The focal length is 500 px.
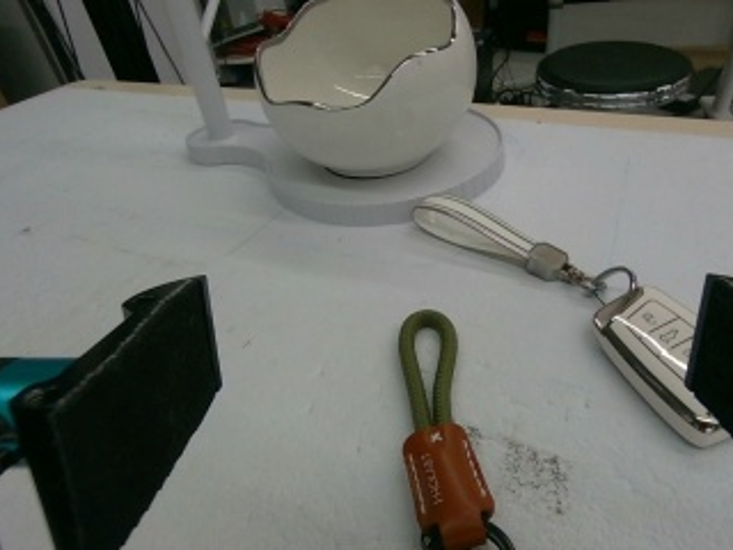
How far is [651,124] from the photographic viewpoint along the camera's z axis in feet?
1.176

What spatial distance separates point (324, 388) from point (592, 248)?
0.156 m

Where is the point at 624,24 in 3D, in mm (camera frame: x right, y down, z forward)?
(859, -837, 1593)

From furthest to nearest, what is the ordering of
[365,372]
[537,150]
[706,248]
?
[537,150]
[706,248]
[365,372]

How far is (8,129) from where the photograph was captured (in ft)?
1.768

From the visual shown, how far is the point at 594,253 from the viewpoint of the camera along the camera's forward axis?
0.251m

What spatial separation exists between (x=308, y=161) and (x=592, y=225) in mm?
191

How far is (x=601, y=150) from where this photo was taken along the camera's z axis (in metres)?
0.337

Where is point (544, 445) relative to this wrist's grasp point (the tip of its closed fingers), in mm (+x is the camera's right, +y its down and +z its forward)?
(47, 55, 62)

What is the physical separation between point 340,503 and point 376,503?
0.013 metres

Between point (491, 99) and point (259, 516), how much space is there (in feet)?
6.394

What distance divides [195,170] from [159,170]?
0.033 meters

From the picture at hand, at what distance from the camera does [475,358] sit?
20.9 cm

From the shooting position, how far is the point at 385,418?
193 mm

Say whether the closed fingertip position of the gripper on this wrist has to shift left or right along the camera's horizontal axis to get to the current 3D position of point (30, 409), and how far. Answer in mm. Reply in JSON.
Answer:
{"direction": "left", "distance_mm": 52}

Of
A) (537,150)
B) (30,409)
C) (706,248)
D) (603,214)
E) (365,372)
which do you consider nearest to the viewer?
(30,409)

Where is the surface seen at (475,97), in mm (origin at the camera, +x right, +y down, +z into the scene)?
(387, -629, 1737)

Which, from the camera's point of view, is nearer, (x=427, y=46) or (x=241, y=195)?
(x=427, y=46)

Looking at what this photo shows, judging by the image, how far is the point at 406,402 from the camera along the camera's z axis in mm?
197

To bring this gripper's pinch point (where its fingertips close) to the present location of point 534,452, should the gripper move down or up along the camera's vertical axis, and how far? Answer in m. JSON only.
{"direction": "down", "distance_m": 0.056}

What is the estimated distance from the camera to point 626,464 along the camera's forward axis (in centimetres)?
16.3

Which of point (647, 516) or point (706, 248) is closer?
point (647, 516)

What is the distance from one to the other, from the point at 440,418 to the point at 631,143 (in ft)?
0.876

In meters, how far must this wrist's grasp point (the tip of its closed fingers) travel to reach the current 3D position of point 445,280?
0.142

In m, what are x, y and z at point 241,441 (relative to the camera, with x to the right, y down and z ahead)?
(-0.048, 0.064, 0.194)

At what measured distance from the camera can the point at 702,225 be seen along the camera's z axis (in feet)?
0.840

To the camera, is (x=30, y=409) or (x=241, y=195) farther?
(x=241, y=195)
